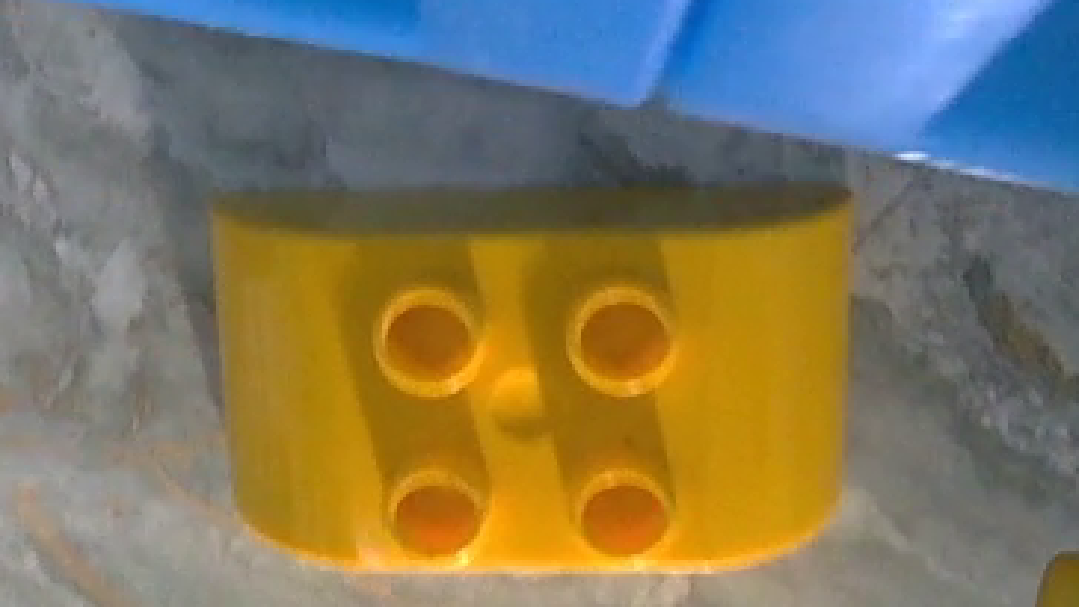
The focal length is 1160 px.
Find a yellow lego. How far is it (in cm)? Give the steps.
Pixel: (508, 380)
Edges: (227, 385), (844, 377)
Apparent span = √((844 − 227)² + (385 − 377)²) = 617 px
Real span ≈ 5.8 cm
Distance from the camera = focal length × real span ÷ apparent span = 1160 × 5.8 ÷ 617 = 10.9 cm
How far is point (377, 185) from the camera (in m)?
0.118
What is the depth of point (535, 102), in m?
0.115
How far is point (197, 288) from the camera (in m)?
0.121
